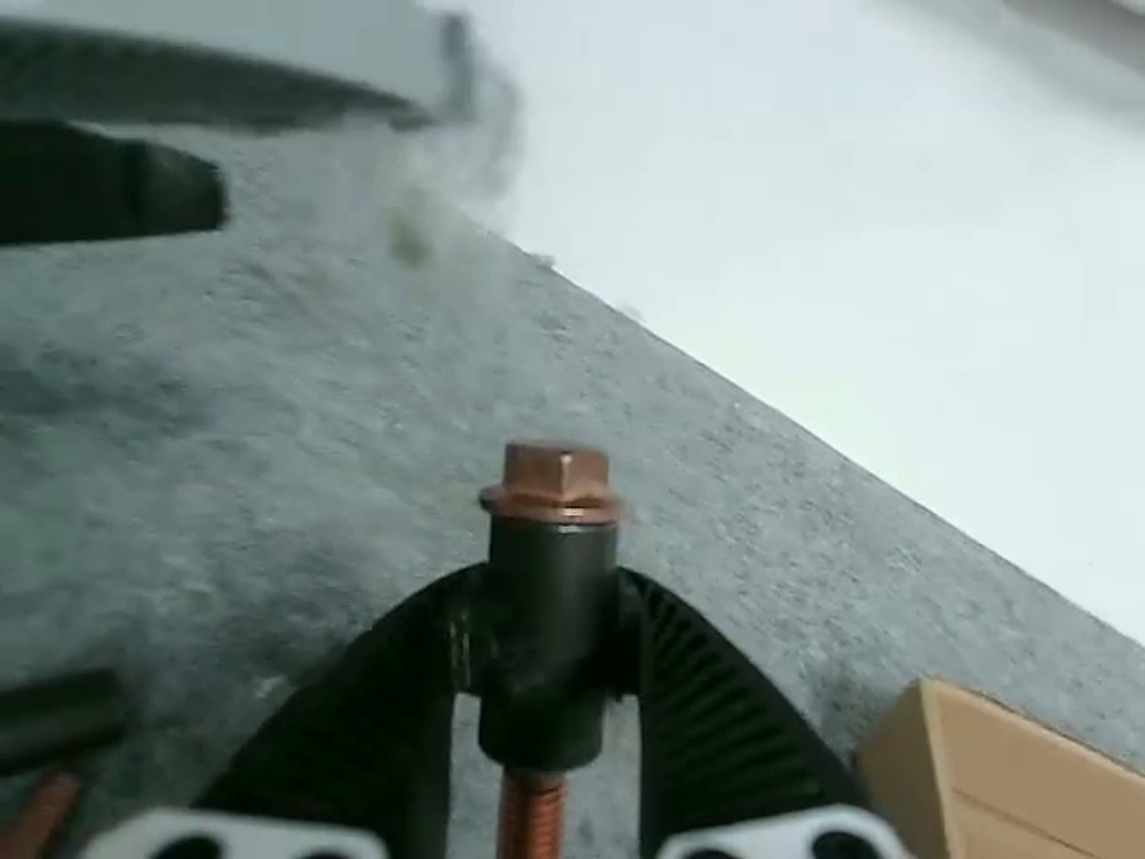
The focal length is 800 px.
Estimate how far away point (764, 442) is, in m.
0.43
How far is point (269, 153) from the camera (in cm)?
46.0
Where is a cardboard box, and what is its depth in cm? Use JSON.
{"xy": [975, 782], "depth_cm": 27.6}
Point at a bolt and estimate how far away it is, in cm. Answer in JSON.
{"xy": [555, 484], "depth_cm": 11.2}
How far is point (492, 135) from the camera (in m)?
0.48
